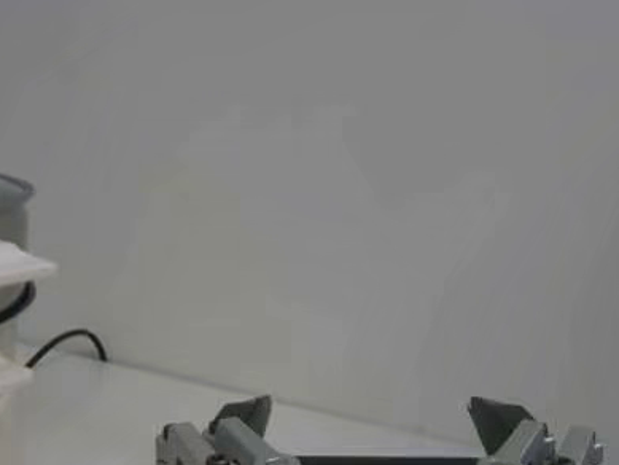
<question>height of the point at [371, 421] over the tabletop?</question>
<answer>0.0 cm</answer>
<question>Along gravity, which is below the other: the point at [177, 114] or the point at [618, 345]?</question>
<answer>the point at [618, 345]</answer>
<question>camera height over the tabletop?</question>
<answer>26.9 cm</answer>
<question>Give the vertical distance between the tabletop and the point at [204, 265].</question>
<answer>13.8 cm</answer>
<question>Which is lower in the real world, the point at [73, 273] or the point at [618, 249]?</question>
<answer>the point at [73, 273]</answer>
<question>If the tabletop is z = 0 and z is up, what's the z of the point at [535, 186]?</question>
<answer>27.5 cm</answer>
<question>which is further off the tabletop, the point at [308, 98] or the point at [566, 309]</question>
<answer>the point at [308, 98]</answer>
